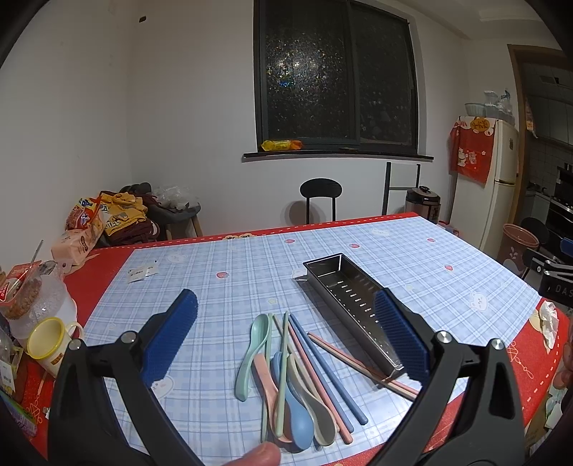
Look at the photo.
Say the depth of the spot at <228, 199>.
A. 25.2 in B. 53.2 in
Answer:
B
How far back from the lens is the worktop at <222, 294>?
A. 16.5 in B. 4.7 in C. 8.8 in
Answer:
A
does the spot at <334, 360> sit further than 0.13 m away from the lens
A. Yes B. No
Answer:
A
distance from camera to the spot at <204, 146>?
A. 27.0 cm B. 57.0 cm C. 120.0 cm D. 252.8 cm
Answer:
C
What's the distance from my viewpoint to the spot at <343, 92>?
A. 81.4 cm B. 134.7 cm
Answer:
B
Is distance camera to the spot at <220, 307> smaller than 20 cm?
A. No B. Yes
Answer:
A
